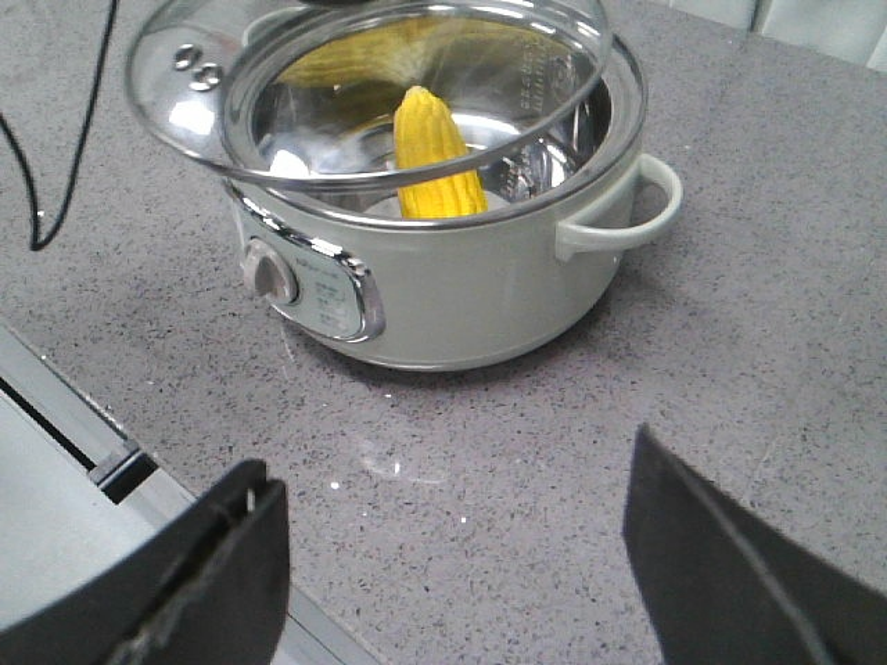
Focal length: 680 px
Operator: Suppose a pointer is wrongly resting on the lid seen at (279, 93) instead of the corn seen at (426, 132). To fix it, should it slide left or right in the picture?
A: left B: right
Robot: B: right
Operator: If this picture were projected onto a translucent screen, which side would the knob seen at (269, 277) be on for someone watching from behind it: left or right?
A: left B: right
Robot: B: right
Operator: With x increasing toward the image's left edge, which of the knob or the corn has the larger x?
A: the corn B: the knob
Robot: B: the knob
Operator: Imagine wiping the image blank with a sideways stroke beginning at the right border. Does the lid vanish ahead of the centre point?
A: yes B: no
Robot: B: no
